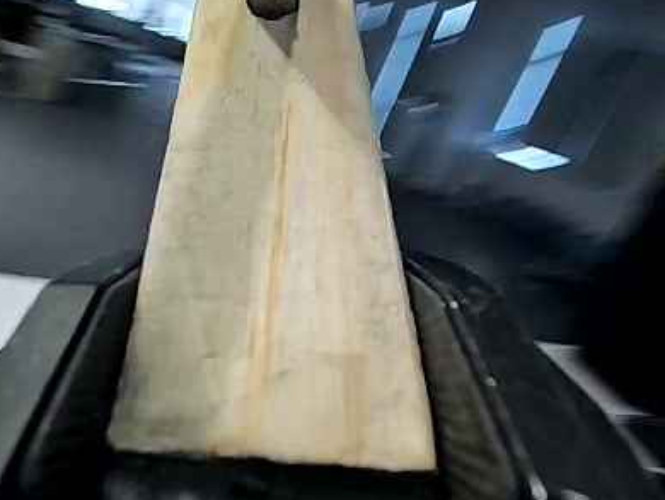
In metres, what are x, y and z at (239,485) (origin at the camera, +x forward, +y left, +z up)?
(0.063, 0.011, -0.028)

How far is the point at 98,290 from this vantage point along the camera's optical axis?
2.66 inches

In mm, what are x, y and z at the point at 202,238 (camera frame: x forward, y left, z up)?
(78, 20, 2)

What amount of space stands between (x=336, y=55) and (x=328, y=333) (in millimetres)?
54

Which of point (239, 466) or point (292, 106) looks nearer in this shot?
point (239, 466)

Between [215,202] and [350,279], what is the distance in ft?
0.081

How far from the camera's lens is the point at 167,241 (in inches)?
3.03

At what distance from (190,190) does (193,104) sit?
19 mm

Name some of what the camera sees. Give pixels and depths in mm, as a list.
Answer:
- leg (275, 261): 78 mm

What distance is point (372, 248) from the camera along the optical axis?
8.1 centimetres

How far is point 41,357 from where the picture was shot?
58 millimetres

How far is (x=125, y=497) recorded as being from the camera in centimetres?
6.1

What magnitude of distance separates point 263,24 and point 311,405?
2.90 inches

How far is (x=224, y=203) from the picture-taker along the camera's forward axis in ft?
0.266

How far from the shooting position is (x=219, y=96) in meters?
0.092

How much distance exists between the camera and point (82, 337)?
61 millimetres

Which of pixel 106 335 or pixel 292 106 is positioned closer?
pixel 106 335
